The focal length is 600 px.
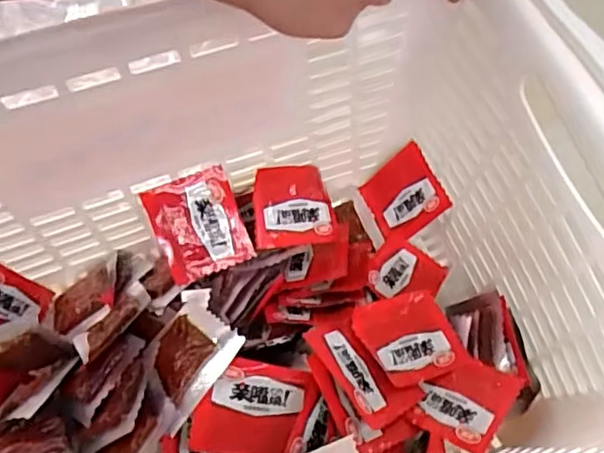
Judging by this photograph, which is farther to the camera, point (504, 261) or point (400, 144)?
point (400, 144)

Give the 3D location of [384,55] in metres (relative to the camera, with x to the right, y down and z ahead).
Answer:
(0.055, -0.113, 0.394)

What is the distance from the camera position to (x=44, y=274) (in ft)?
1.555

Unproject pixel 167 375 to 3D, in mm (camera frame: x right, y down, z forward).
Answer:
(-81, 90, 375)

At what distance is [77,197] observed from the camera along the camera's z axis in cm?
41.6

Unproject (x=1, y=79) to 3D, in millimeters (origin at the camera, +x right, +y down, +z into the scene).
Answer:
(-154, -76, 323)

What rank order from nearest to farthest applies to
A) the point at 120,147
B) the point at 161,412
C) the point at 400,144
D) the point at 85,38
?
1. the point at 85,38
2. the point at 161,412
3. the point at 120,147
4. the point at 400,144

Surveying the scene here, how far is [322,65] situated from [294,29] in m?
0.082

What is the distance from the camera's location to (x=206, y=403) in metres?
0.374

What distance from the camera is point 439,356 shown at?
1.331 feet

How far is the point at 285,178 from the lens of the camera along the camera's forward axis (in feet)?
1.483

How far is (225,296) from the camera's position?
1.446 ft

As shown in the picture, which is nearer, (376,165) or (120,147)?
(120,147)

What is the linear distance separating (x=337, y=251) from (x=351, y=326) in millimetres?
85

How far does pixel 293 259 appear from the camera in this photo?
462mm

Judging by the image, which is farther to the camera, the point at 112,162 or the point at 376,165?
the point at 376,165

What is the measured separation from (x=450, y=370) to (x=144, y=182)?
24.5cm

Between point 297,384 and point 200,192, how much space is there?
149mm

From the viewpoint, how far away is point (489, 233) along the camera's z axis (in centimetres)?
40.1

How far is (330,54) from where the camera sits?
0.383m

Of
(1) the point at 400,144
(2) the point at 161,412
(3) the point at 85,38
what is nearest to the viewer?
(3) the point at 85,38

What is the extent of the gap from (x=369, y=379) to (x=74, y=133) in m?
0.235

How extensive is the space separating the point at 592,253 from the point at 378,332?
148 millimetres
